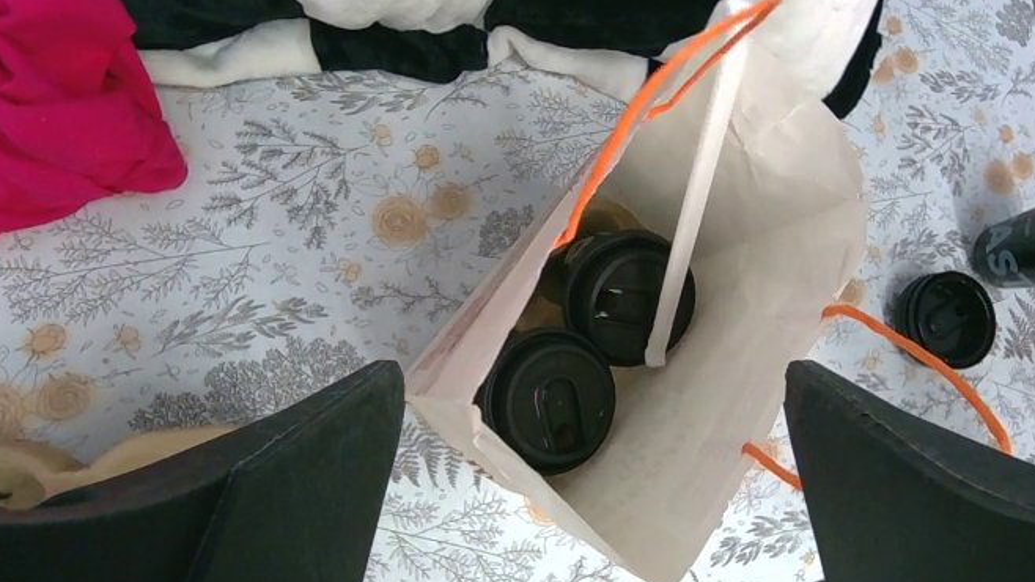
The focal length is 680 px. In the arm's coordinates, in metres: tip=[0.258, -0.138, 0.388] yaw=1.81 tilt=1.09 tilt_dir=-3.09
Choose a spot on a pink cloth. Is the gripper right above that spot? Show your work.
Pink cloth: at (32, 54)
Going straight down, the gripper lands at: (434, 397)
Offset right in the image ~ -0.245 m
Offset up in the image ~ 0.194 m
Image right, in the arm's axes = (cos(yaw), sin(yaw)) = (cos(1.81), sin(1.81)) = (-0.237, 0.972)
Image up, in the arm's axes = (-sin(yaw), cos(yaw)) = (-0.972, -0.237)
Move = offset right * image right + offset up * image up = -0.245 * (-0.237, 0.972) + 0.194 * (-0.972, -0.237) = (-0.131, -0.284) m
New position = tip + move = (0.258, -0.138) + (-0.131, -0.284) = (0.127, -0.422) m
Distance to move = sqrt((-0.131)**2 + (-0.284)**2) = 0.313 m
Lined up (within 0.02 m)? 0.313 >= 0.02, so no
